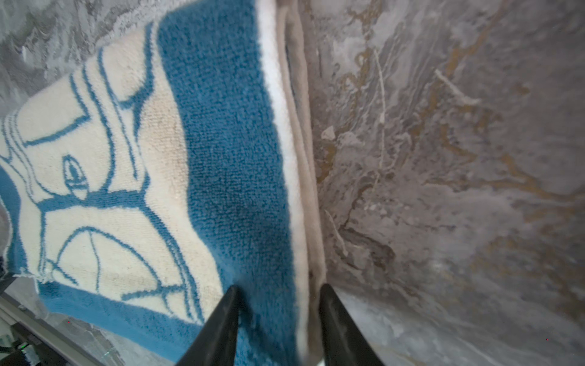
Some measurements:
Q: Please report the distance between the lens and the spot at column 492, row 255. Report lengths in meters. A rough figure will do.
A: Around 0.08 m.
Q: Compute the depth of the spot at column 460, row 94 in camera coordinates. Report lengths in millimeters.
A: Around 71 mm.
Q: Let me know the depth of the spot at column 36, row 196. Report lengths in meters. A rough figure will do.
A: Around 0.17 m.
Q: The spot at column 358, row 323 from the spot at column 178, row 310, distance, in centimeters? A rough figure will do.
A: Around 10 cm.
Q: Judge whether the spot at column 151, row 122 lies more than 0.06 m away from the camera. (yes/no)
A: Yes.
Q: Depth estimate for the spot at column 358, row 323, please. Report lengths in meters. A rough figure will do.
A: Around 0.10 m.
